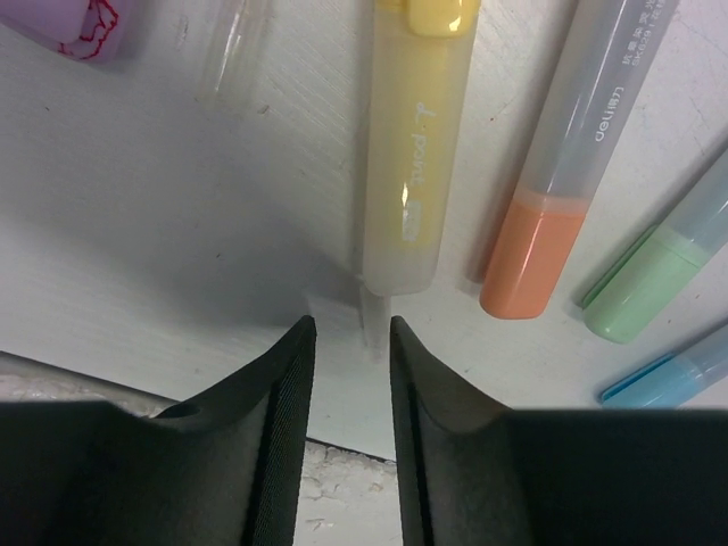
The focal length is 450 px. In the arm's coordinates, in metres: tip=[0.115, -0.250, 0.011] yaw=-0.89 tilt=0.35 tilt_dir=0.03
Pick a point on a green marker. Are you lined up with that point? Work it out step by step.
Green marker: at (673, 249)
Where the gripper would land: (341, 329)
Offset right in the picture ~ 0.113 m
Offset up in the picture ~ 0.030 m
Picture right, in the arm's axes = (cos(yaw), sin(yaw)) = (cos(-0.89), sin(-0.89)) = (0.629, -0.777)
Picture up, in the arm's axes = (-sin(yaw), cos(yaw)) = (0.777, 0.629)
Move = offset right * picture right + offset up * picture up = 0.113 * (0.629, -0.777) + 0.030 * (0.777, 0.629) = (0.094, -0.069) m
Target = tip + move = (0.115, -0.250) + (0.094, -0.069) = (0.209, -0.319) m
Length of the move = sqrt(0.094**2 + (-0.069)**2) = 0.117 m
Lined up (within 0.02 m)? 0.117 >= 0.02, so no
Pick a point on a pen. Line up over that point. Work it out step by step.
Pen: at (615, 34)
Where the gripper would land: (341, 329)
Offset right in the picture ~ 0.066 m
Offset up in the picture ~ 0.094 m
Picture right, in the arm's axes = (cos(yaw), sin(yaw)) = (cos(-0.89), sin(-0.89)) = (0.629, -0.777)
Picture up, in the arm's axes = (-sin(yaw), cos(yaw)) = (0.777, 0.629)
Move = offset right * picture right + offset up * picture up = 0.066 * (0.629, -0.777) + 0.094 * (0.777, 0.629) = (0.115, 0.008) m
Target = tip + move = (0.115, -0.250) + (0.115, 0.008) = (0.230, -0.242) m
Length of the move = sqrt(0.115**2 + 0.008**2) = 0.115 m
Lined up before moving (within 0.02 m)? 0.115 >= 0.02, so no
